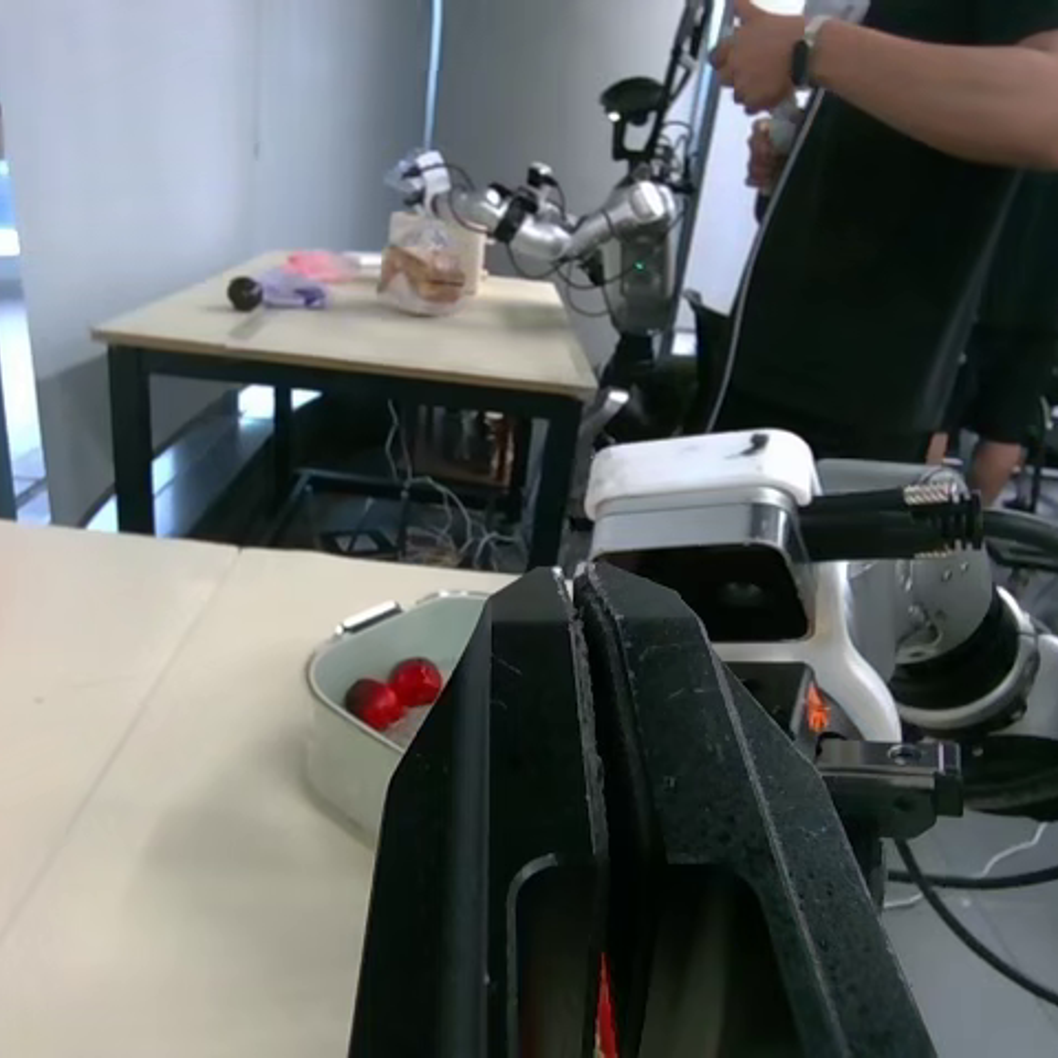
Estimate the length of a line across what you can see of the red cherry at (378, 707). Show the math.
True span ≈ 2.7 cm
Edge pixels: (355, 684), (393, 721)
Apparent span = √((393 − 355)² + (721 − 684)²) = 53 px
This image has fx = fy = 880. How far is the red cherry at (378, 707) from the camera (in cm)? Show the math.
Depth = focal length × true span / apparent span = 880 × 2.7 / 53 = 44.8 cm
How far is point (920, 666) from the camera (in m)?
0.318
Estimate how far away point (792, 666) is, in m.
0.183
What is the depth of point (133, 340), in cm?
127.5
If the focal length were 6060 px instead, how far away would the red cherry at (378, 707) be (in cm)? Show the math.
Depth = focal length × true span / apparent span = 6060 × 2.7 / 53 = 308.7 cm
